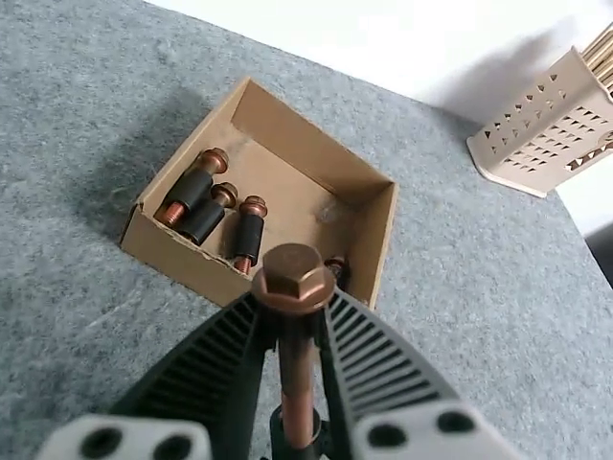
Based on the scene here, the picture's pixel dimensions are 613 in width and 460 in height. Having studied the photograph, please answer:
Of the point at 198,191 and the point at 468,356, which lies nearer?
the point at 198,191

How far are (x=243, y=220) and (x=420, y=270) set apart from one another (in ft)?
0.612

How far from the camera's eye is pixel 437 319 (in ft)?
1.241

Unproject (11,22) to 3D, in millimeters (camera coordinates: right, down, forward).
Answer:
(-215, -151, 314)

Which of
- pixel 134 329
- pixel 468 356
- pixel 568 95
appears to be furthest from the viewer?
pixel 568 95

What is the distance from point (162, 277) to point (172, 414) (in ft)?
0.639

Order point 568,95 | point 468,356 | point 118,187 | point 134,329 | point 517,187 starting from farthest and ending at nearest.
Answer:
point 517,187 > point 568,95 > point 468,356 > point 118,187 > point 134,329

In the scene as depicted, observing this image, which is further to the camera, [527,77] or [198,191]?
[527,77]

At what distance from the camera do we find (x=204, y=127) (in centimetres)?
28.5

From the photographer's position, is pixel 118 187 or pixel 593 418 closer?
pixel 118 187

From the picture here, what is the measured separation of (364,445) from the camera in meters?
0.072

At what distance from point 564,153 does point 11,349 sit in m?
0.623

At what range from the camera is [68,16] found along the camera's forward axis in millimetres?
348

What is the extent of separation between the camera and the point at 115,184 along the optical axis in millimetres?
286

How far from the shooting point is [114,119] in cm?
31.5

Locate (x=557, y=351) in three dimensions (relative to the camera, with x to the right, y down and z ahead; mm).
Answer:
(262, 127, 451)

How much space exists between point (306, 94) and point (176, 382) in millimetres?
420

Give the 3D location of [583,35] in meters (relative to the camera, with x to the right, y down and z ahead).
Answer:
(0.372, -0.257, 0.576)

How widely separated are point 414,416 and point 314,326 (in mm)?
42

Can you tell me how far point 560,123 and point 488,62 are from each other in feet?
0.425

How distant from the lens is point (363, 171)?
368mm

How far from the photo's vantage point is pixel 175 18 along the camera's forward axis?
420 millimetres

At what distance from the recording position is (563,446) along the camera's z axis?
37.5 cm
